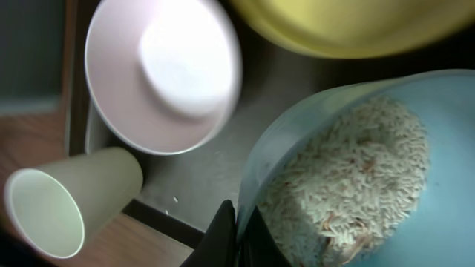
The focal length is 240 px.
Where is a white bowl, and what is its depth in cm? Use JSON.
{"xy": [165, 106], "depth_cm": 22.2}
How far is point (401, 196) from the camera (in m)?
0.128
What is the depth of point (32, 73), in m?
0.226
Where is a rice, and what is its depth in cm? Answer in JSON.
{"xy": [340, 197], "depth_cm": 12.8}
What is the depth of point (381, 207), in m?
0.129
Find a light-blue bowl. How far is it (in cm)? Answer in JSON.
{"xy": [431, 242], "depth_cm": 12.3}
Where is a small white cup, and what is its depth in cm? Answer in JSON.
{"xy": [68, 186], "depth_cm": 17.3}
